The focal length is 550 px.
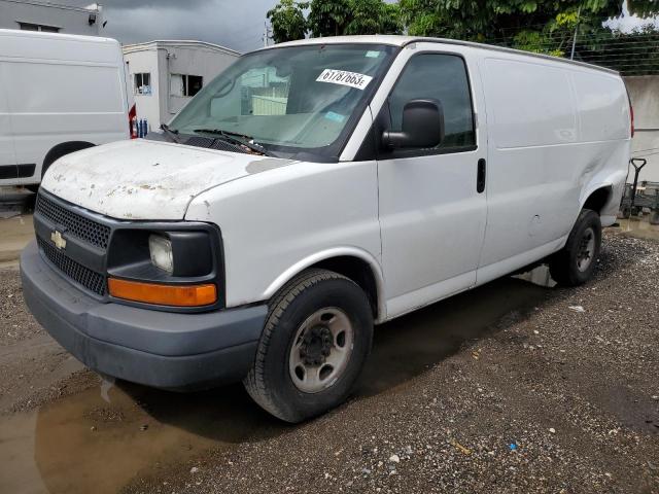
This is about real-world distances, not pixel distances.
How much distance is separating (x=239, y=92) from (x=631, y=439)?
10.2ft

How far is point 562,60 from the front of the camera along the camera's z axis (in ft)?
15.6

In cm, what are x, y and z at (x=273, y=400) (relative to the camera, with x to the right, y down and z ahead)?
(-28, 76, 274)

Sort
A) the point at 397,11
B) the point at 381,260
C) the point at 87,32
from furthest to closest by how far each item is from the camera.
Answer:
the point at 87,32 > the point at 397,11 > the point at 381,260

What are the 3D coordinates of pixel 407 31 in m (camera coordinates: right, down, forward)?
(1.92, -5.34, 13.73)

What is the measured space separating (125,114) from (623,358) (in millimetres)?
7701

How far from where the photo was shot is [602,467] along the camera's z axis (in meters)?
2.74

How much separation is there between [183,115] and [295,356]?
2.01m

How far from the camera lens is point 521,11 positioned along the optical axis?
1088 cm

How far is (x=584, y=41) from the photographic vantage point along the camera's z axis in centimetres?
1033

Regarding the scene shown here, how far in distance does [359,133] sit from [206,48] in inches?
767

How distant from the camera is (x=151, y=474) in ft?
8.63

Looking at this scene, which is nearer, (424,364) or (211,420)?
(211,420)

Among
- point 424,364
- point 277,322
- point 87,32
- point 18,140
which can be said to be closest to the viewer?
point 277,322

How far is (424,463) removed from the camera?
2.71 m

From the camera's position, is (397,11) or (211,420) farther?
(397,11)

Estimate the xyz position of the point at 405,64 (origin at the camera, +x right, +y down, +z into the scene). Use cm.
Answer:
(44, -107, 323)

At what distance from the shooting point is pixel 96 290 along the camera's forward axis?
8.68ft

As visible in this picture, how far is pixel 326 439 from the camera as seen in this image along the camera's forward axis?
113 inches

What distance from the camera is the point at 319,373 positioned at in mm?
3002

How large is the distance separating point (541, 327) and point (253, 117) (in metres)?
2.83

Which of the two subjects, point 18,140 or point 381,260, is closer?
point 381,260

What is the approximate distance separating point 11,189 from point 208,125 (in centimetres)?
837
